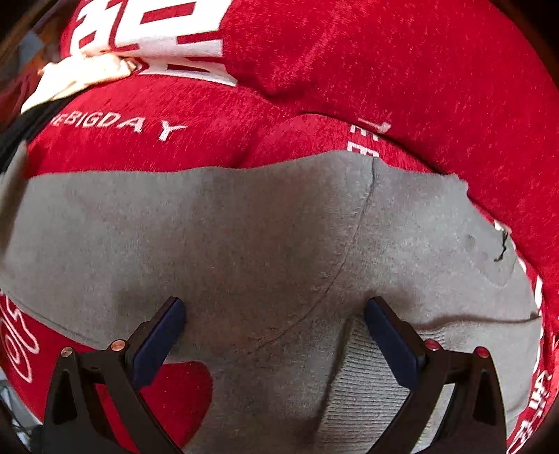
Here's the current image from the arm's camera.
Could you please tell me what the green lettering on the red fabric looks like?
The lettering is white, not green.
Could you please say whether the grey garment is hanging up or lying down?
The grey garment is lying down, spread loosely over the fabric.
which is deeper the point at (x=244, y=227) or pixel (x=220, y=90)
pixel (x=220, y=90)
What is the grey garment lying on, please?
Red fabric with white patterns.
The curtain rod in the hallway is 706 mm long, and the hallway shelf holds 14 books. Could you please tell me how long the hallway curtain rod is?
The hallway curtain rod is 706 mm long.
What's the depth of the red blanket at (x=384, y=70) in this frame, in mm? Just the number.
118
